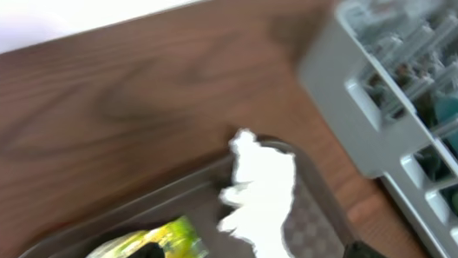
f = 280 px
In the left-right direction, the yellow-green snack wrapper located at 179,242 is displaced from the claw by 6.4 centimetres to the left.
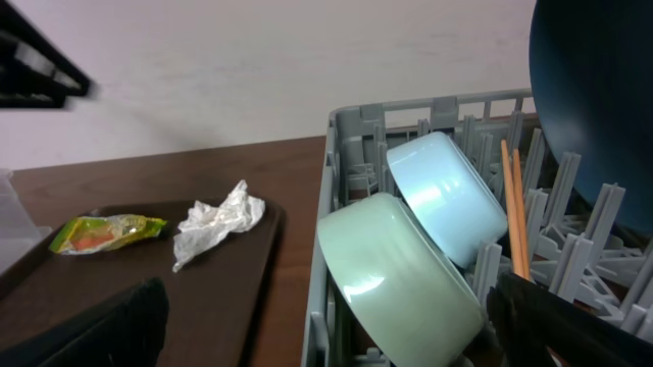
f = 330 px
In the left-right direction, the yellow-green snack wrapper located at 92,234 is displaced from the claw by 28.6 centimetres to the left.
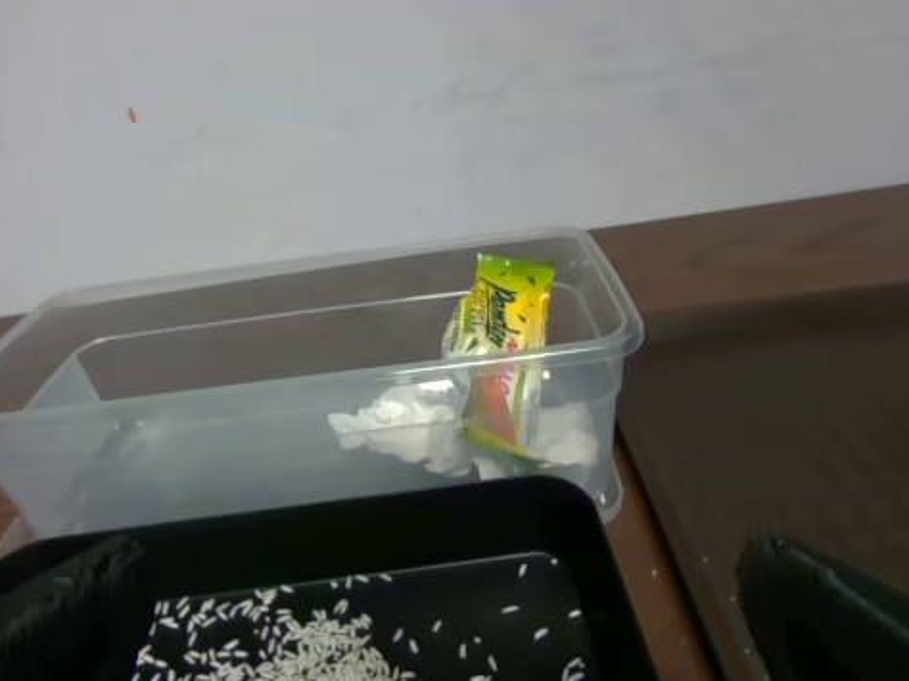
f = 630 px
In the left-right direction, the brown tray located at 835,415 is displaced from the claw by 22.2 centimetres to the right.
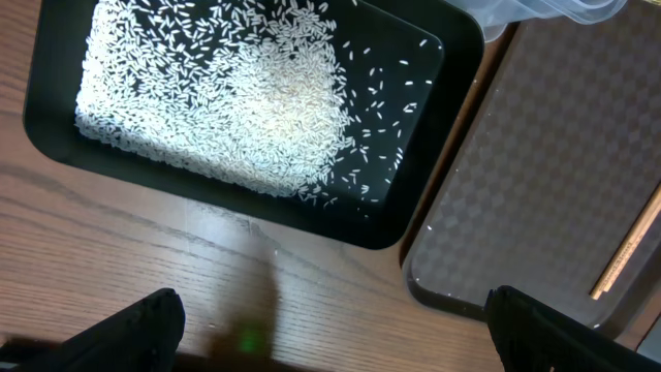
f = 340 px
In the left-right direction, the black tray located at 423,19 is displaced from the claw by 6.9 centimetres to the right.
